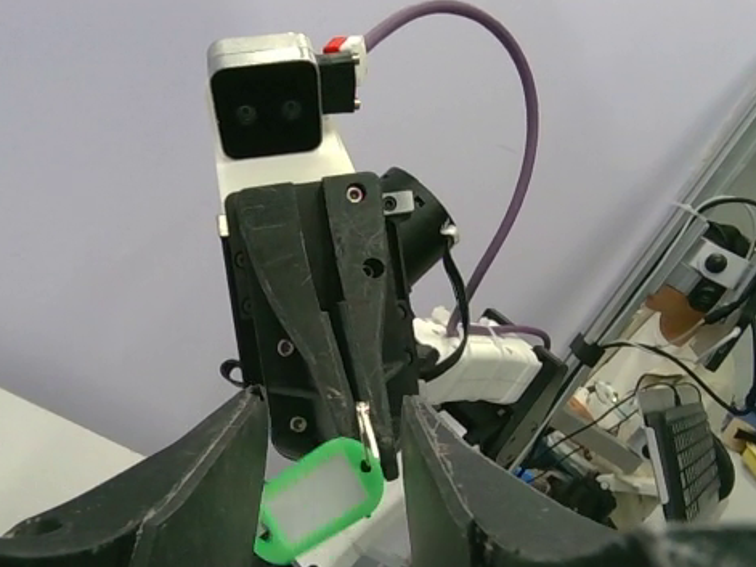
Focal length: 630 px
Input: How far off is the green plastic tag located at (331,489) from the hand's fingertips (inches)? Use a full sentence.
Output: The gap between the jaw tips and the green plastic tag located at (331,489) is about 1.1 inches.
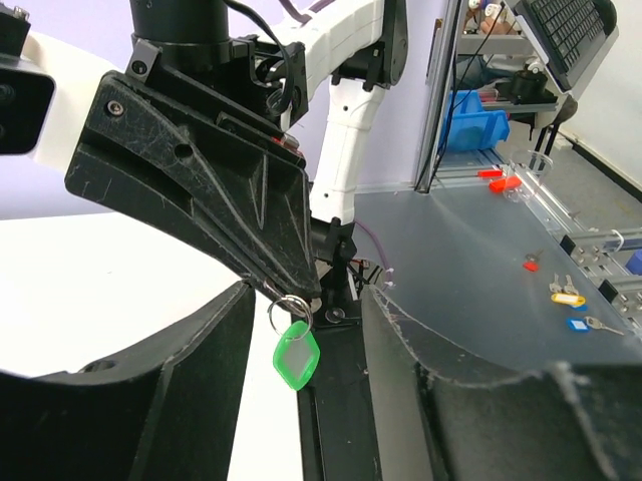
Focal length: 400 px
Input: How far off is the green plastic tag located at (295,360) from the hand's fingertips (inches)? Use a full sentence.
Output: The gap between the jaw tips and the green plastic tag located at (295,360) is about 1.2 inches.
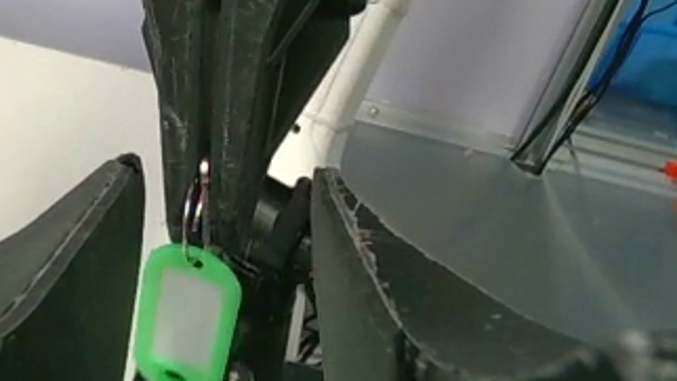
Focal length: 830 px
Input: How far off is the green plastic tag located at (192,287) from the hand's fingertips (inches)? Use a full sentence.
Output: The gap between the jaw tips and the green plastic tag located at (192,287) is about 1.4 inches.
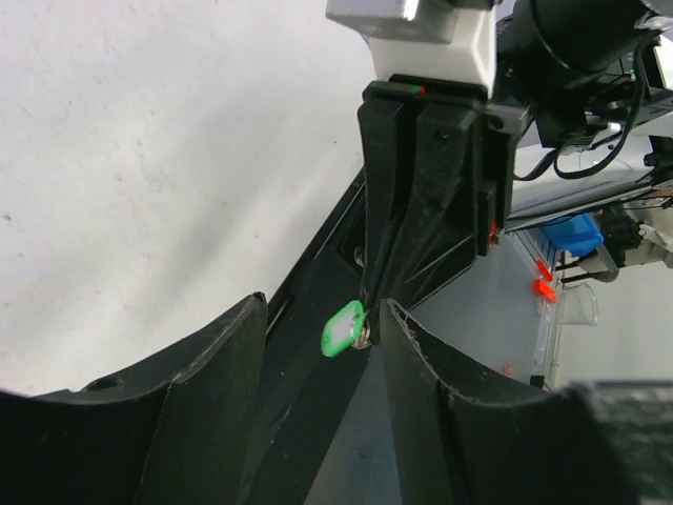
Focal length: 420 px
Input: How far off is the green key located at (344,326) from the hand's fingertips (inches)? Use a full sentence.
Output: The gap between the jaw tips and the green key located at (344,326) is about 2.9 inches.
